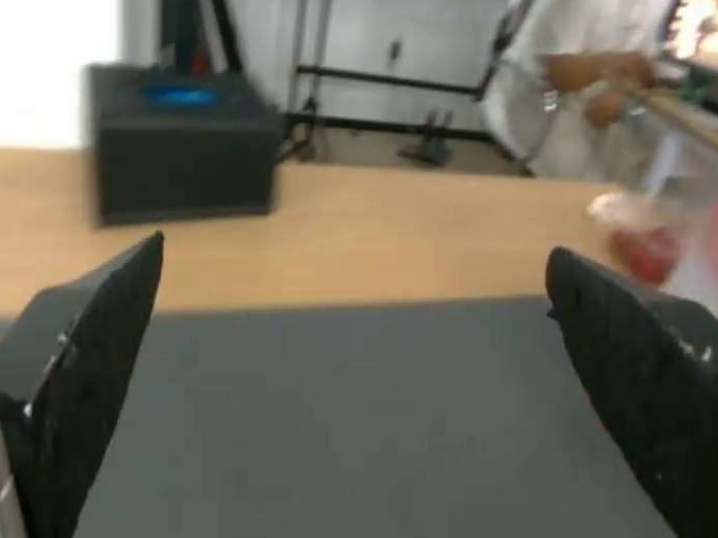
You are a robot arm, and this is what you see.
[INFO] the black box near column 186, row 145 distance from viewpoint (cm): 52.0
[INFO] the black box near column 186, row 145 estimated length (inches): 7.7
